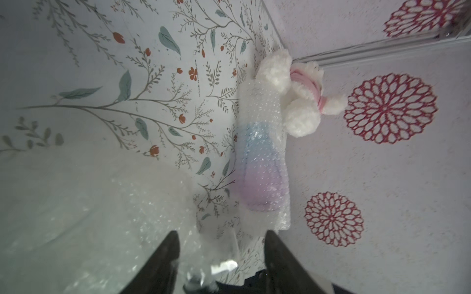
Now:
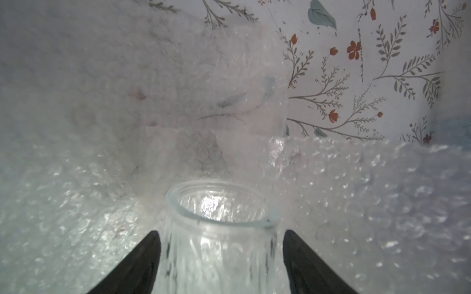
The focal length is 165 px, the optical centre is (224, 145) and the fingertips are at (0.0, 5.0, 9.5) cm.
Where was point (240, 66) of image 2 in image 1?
[94, 61]
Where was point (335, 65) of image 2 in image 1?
[181, 81]
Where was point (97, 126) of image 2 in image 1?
out of view
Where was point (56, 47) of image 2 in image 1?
out of view
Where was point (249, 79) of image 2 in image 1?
[103, 75]
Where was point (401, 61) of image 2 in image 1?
[220, 88]
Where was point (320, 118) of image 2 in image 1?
[172, 119]
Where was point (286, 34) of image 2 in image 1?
[140, 45]
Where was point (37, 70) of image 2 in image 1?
out of view
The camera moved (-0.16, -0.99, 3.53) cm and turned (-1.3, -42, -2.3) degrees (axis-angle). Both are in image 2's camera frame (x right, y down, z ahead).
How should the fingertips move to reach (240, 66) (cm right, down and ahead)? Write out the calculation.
Same point in image 1: (94, 61)
Lens distortion: small
Without the rotation = (94, 61) rotated by (1.3, 42, 2.3) degrees = (237, 72)
Shift in y = 72 - 66 = 6 px, too small to triangulate
Depth by eye ≈ 13.3 cm
Right of the camera ≈ 1.3 cm
Down from the camera ≈ -6.0 cm
From the fingertips = (right, down, depth) - fingertips = (1.3, -6.0, 13.3) - (0.0, 5.0, 9.5) = (1.3, -11.0, 3.8) cm
Would the fingertips close on that exact spot? no
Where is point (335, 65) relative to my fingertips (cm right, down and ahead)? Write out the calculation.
Same point in image 1: (181, 81)
Lens distortion: small
Without the rotation = (181, 81) rotated by (1.3, 42, 2.3) degrees = (313, 71)
Shift in x = 313 - 335 = -22 px
Pixels from centre = 313 - 224 = 89 px
Depth = (focal length × move right - pixels from centre × move ahead) / shift = (165 × (-0.16) - 89 × 3.53) / (-22) = (-26.4 - 314.17) / (-22) = -340.57 / (-22) = 15.5 cm
Right of the camera ≈ 10.6 cm
Down from the camera ≈ -7.1 cm
From the fingertips = (right, down, depth) - fingertips = (10.6, -7.1, 15.5) - (0.0, 5.0, 9.5) = (10.6, -12.1, 6.0) cm
Would the fingertips close on that exact spot? no
